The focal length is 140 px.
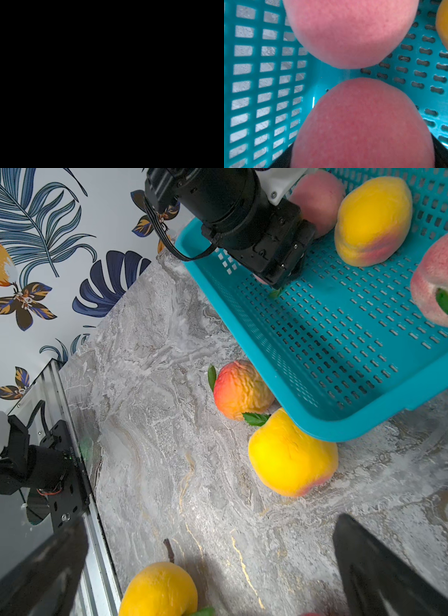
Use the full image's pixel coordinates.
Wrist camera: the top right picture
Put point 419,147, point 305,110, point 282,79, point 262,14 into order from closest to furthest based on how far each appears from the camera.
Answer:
point 419,147, point 262,14, point 282,79, point 305,110

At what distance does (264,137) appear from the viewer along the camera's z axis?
0.135m

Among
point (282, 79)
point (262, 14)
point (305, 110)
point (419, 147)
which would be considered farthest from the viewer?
point (305, 110)

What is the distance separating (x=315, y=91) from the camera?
0.149 meters

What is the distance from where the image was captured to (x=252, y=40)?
0.315ft

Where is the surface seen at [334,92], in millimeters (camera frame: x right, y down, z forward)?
(0, 4, 86)

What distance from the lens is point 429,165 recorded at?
6.6 cm

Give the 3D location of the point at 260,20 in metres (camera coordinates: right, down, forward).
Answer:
(-0.046, -0.037, 0.094)

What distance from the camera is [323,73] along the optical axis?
0.461 ft

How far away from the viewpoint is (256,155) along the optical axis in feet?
0.427

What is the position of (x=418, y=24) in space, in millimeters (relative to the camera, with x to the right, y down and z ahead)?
(64, -43, 94)

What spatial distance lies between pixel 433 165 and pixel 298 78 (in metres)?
0.114

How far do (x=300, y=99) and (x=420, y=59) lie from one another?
0.368 ft

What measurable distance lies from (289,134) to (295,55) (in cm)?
6.8

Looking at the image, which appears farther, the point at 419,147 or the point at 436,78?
the point at 436,78

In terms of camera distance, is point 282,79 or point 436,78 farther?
point 282,79

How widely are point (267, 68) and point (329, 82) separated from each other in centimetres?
5.1

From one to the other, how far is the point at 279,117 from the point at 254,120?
0.021 meters

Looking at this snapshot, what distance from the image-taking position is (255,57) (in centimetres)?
10.1

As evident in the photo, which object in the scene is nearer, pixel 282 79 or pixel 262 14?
pixel 262 14

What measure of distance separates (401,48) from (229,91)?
0.119 m

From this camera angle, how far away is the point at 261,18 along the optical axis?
0.095 metres

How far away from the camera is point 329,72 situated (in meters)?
0.137
